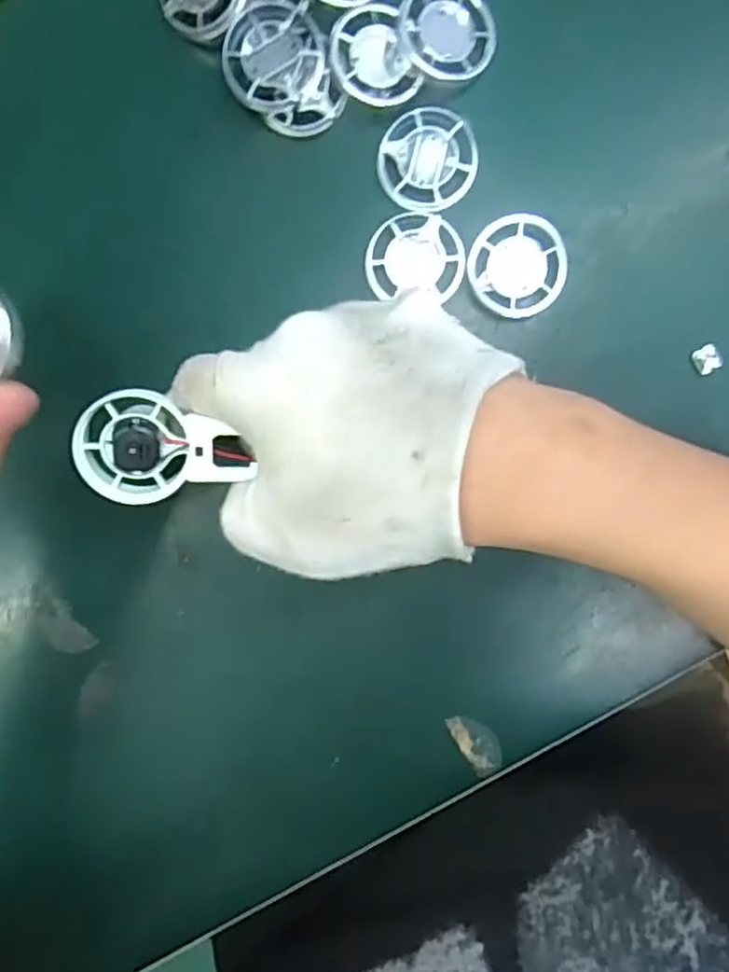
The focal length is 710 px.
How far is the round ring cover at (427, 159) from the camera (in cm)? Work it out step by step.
Edges: (427, 106), (427, 212)
Physical size ≈ 4.3 cm
Apparent size = 212 - 106 = 106 px
Depth = focal length · physical size / apparent size = 710 · 4.3 / 106 = 28.8 cm
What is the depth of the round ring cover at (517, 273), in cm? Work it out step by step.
Edges: (516, 213), (516, 320)
Physical size ≈ 4.3 cm
Apparent size = 320 - 213 = 107 px
Depth = focal length · physical size / apparent size = 710 · 4.3 / 107 = 28.5 cm
